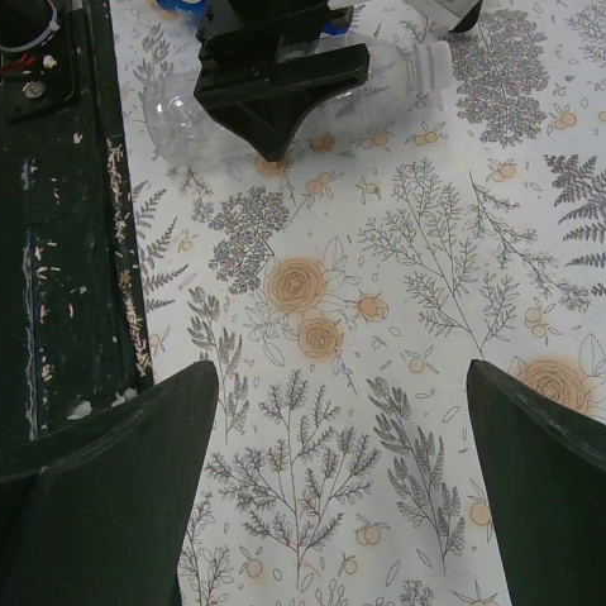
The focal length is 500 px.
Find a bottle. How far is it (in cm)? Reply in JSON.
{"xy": [186, 136], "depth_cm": 36.0}
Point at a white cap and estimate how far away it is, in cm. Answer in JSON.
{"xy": [434, 57], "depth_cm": 36.4}
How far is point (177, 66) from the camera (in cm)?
42.9
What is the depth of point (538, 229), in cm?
32.0
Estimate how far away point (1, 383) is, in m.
0.347
